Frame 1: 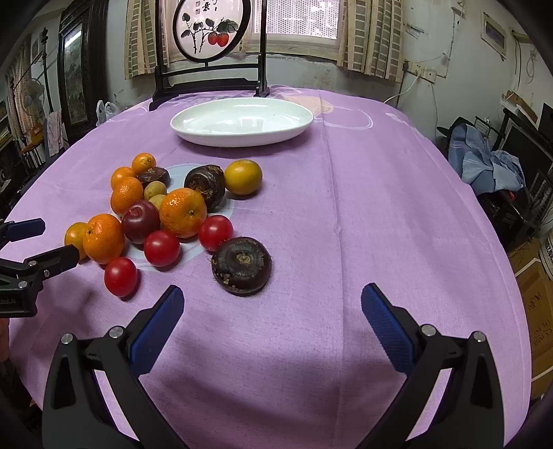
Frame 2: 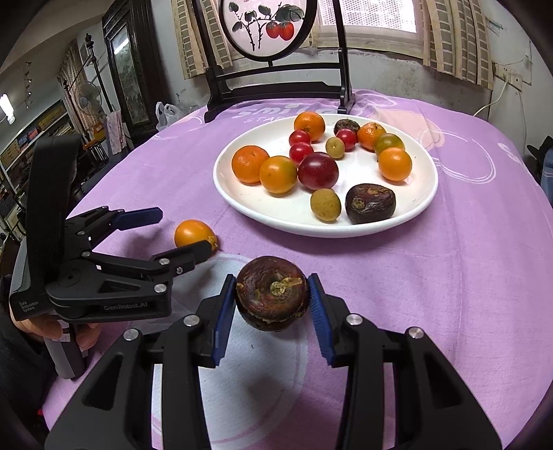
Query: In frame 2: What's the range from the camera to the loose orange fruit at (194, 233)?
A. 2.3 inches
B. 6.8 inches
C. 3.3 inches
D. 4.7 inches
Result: B. 6.8 inches
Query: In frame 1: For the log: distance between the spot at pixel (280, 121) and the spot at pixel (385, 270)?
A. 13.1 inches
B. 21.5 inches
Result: A. 13.1 inches
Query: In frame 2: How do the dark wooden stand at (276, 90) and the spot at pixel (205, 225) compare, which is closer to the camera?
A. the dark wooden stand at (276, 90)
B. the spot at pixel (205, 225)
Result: B. the spot at pixel (205, 225)
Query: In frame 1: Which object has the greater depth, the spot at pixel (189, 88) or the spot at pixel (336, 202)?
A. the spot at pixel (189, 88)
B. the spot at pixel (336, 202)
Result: A. the spot at pixel (189, 88)
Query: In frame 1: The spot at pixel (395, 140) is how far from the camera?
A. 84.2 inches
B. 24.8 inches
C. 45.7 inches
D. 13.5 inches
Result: D. 13.5 inches
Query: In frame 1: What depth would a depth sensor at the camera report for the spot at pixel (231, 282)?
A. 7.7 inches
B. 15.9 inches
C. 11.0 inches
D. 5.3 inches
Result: D. 5.3 inches
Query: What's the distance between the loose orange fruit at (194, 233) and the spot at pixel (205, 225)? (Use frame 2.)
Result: 0.6 inches.
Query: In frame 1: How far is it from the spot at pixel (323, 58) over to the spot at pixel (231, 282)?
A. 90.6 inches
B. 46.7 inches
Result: B. 46.7 inches
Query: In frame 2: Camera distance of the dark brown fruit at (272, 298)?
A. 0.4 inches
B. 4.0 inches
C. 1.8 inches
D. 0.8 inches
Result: B. 4.0 inches
